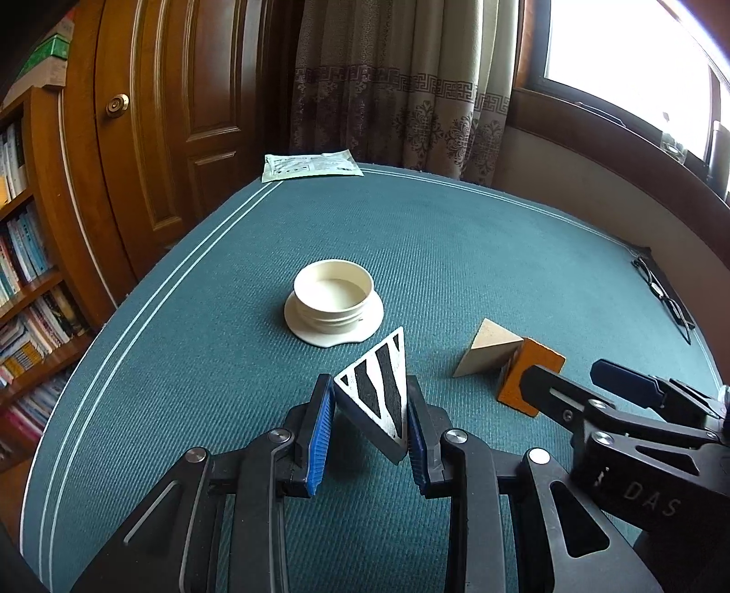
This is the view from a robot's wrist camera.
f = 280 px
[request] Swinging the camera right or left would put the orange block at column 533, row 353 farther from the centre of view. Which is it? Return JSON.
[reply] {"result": "left"}
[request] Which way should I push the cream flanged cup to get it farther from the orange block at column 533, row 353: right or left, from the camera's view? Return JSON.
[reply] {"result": "left"}
